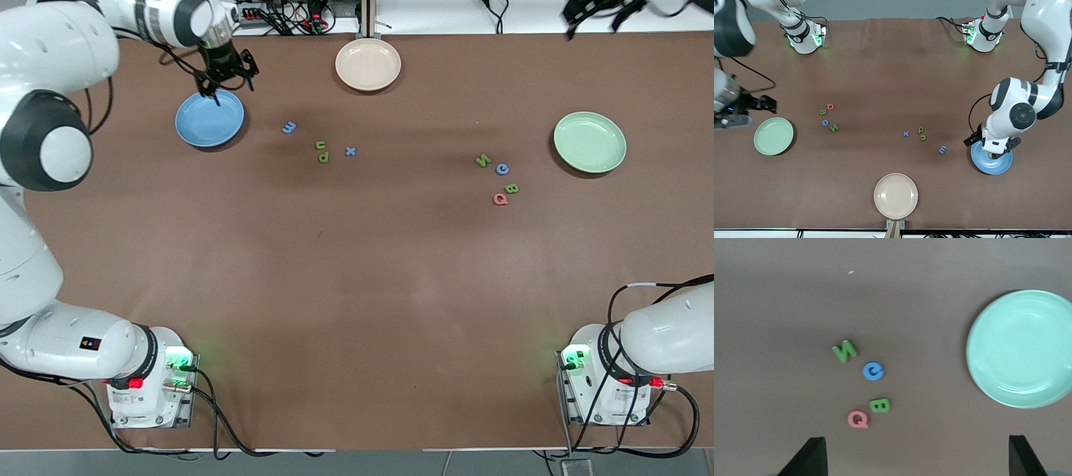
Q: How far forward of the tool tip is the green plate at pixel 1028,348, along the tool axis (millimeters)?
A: 357
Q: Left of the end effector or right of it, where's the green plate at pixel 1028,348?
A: right
